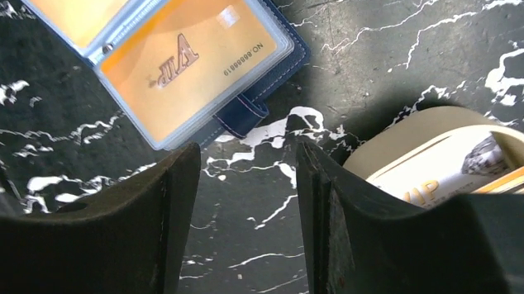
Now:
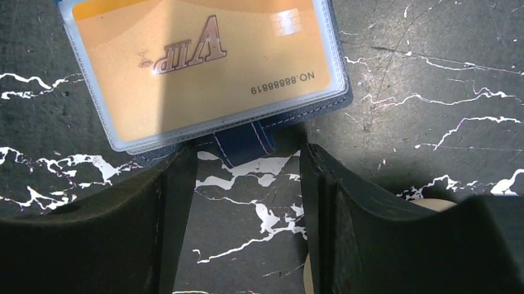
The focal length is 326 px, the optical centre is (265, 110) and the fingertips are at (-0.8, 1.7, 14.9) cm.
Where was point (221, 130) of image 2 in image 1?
[218, 111]
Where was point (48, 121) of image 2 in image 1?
[116, 149]
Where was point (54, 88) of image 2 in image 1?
[112, 125]
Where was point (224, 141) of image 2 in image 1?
[225, 119]
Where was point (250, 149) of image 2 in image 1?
[246, 118]
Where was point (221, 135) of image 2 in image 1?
[221, 114]
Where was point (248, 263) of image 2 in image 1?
[296, 218]
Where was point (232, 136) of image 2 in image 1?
[229, 113]
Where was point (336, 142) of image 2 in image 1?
[318, 92]
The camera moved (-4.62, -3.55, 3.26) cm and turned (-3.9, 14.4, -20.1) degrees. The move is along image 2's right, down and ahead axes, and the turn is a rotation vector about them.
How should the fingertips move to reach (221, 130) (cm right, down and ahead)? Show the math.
Match in image 1: (218, 111)
Lens distortion: small
With the camera's turn undone = (218, 111) rotated by (3.9, -14.4, 20.1) degrees = (138, 56)
Shift in x = 138 − 221 = -83 px
Pixels from centre = 138 − 265 = -127 px
Depth = (focal length × move right − pixels from centre × move ahead) / shift = (326 × (-4.62) − (-127) × 3.26) / (-83) = (-1506.12 − (-414.02)) / (-83) = -1092.1 / (-83) = 13.2 cm
Right of the camera = (x − centre x) × depth / focal length = (221 − 265) × 13.2 / 326 = -1.8 cm
Down from the camera = (y − centre y) × depth / focal length = (130 − 110) × 13.2 / 326 = 0.8 cm
Offset = (right, down, depth) − fingertips = (-1.8, 0.8, 13.2) − (-0.8, 1.7, 14.9) = (-1.0, -0.9, -1.7) cm
Would closing now pinch that exact spot? maybe
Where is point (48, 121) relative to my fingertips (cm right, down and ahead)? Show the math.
Match in image 1: (116, 149)
Lens distortion: small
With the camera's turn undone = (116, 149) rotated by (3.9, -14.4, 20.1) degrees = (2, 53)
Shift in y = 53 − 121 = -68 px
Pixels from centre = 53 − 110 = -57 px
Depth = (focal length × move down − pixels from centre × move ahead) / shift = (326 × (-3.55) − (-57) × 3.26) / (-68) = (-1157.3 − (-185.82)) / (-68) = -971.48 / (-68) = 14.3 cm
Right of the camera = (x − centre x) × depth / focal length = (48 − 265) × 14.3 / 326 = -9.5 cm
Down from the camera = (y − centre y) × depth / focal length = (121 − 110) × 14.3 / 326 = 0.5 cm
Offset = (right, down, depth) − fingertips = (-9.5, 0.5, 14.3) − (-0.8, 1.7, 14.9) = (-8.7, -1.2, -0.6) cm
Would closing now pinch that exact spot? no
